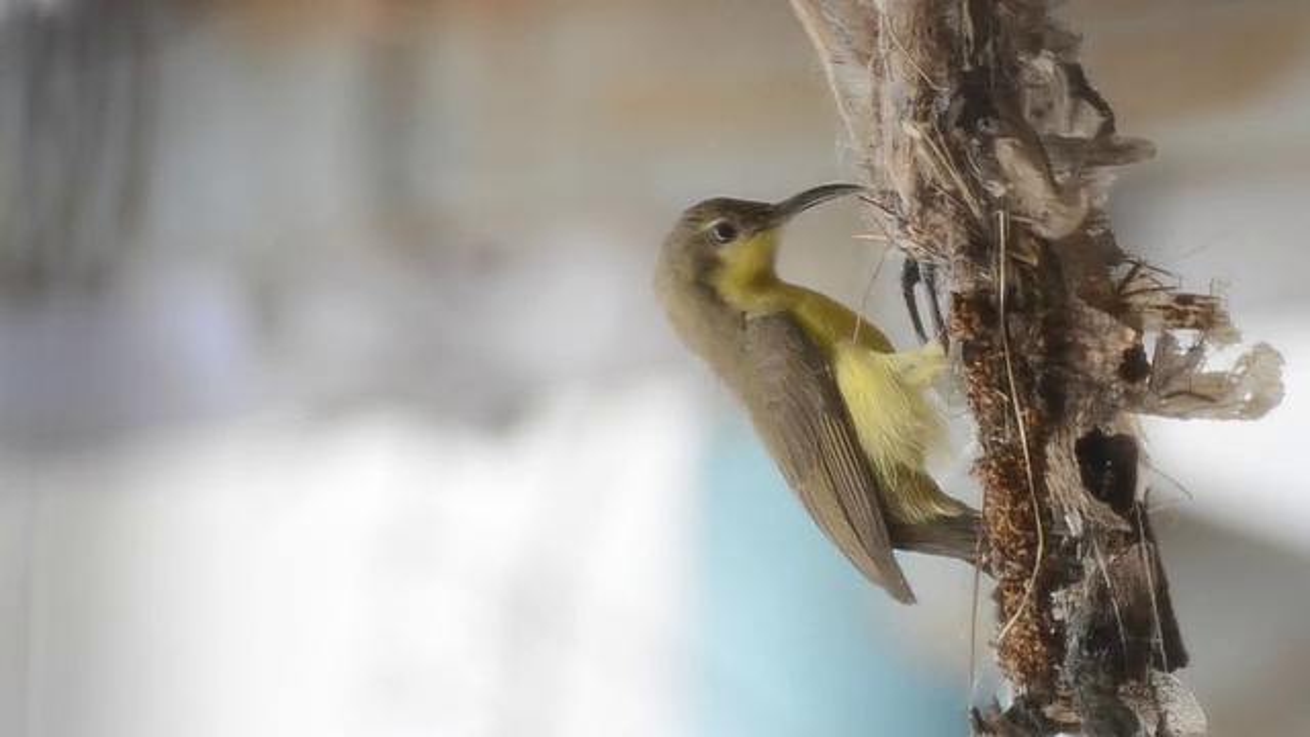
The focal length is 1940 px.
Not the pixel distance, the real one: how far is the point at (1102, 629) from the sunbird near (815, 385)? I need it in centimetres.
about 6.6 centimetres
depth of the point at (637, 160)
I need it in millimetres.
about 411 millimetres
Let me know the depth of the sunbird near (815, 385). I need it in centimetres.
about 33.3 centimetres
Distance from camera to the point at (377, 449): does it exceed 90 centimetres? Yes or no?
no
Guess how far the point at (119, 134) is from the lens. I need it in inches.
about 17.5 inches
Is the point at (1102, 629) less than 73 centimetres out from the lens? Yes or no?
yes
